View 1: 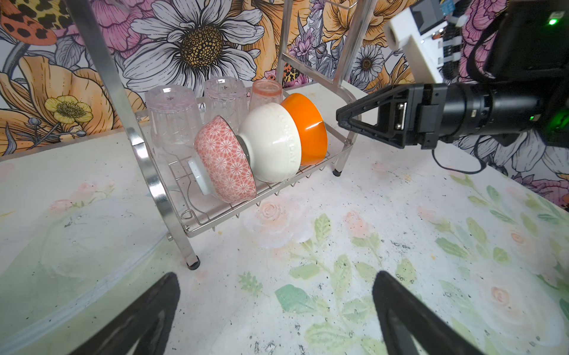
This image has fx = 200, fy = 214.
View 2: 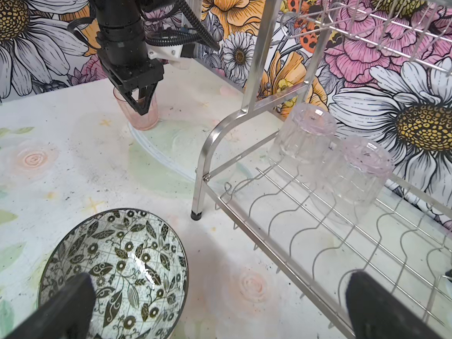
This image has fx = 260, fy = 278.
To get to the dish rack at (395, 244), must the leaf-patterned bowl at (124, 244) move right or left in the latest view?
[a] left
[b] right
[b]
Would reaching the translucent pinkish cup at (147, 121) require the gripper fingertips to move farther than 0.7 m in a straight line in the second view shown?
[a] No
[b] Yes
[a]
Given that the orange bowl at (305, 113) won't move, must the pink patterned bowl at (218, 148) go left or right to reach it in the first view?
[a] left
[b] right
[b]
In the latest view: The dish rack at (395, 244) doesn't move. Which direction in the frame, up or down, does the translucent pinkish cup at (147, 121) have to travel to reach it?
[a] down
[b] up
[a]
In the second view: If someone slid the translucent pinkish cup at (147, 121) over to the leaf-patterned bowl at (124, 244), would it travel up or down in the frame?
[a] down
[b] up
[a]
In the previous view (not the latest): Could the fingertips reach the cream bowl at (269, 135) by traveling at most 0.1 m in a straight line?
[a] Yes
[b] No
[b]
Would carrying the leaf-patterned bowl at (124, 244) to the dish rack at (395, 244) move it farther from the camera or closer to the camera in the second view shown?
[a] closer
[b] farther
[b]
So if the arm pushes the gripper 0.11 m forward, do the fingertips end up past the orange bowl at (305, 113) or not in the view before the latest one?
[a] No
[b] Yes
[a]
